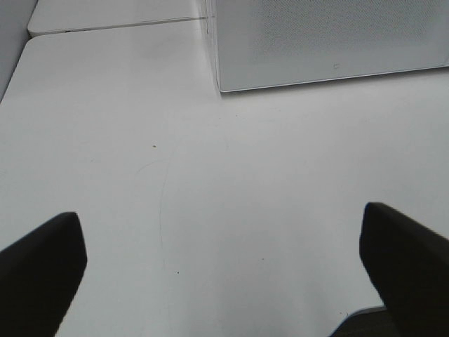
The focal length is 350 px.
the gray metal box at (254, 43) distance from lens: 45 cm
